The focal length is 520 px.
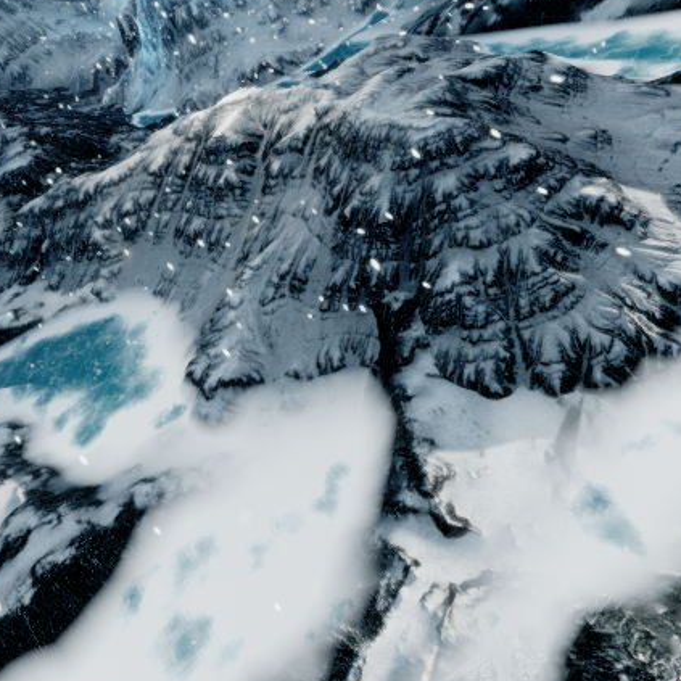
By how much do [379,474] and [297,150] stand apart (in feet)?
16.0

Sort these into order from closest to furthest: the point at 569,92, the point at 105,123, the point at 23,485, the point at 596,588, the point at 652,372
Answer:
the point at 596,588
the point at 652,372
the point at 23,485
the point at 569,92
the point at 105,123

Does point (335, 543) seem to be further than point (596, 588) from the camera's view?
Yes

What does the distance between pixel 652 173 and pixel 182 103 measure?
47.0 feet

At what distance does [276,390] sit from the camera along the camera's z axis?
5.58 meters

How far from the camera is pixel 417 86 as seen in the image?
273 inches

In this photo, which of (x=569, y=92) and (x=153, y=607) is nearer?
(x=153, y=607)

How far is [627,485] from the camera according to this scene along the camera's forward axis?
397 centimetres

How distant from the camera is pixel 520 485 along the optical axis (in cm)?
403

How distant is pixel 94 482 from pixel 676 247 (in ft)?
20.5

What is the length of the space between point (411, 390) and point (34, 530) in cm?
390

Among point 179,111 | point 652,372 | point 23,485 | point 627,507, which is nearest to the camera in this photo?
point 627,507

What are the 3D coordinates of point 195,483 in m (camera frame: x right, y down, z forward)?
(-1.45, 1.41, 5.14)

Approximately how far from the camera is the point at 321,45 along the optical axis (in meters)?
14.9

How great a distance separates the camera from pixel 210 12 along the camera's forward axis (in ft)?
51.4

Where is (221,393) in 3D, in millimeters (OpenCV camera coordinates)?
(-1349, 584, 5759)

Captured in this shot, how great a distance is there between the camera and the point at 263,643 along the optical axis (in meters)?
4.07

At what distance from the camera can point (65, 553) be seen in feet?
15.4

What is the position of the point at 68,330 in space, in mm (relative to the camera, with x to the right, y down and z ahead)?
(-4745, -181, 8710)

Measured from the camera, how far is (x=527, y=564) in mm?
3756

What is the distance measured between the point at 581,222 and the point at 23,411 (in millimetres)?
7563

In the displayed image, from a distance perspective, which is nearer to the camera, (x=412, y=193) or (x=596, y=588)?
(x=596, y=588)

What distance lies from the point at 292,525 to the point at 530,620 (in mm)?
2010
